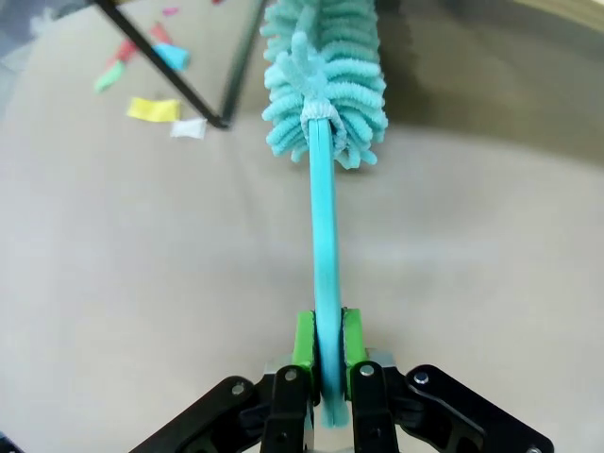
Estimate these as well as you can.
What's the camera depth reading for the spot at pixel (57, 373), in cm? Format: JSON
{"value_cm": 25.3}
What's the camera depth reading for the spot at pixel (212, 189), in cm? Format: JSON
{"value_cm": 25.2}
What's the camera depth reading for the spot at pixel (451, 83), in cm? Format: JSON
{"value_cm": 23.8}
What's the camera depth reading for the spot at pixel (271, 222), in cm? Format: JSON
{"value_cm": 24.1}
